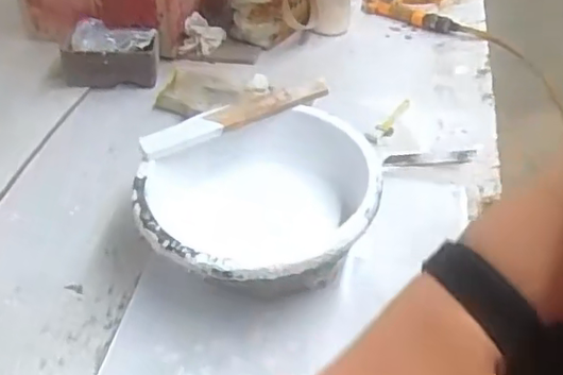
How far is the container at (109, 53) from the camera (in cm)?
86.5
